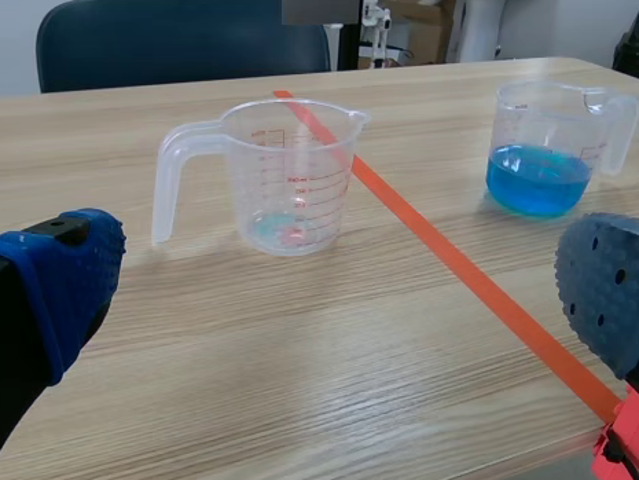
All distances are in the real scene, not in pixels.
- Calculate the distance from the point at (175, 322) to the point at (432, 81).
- 57.7 cm
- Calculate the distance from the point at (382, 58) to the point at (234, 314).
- 225.3 cm
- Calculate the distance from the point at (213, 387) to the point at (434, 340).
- 12.9 cm
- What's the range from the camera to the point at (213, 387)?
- 27.4 cm
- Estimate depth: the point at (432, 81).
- 76.2 cm
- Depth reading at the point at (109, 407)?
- 25.7 cm
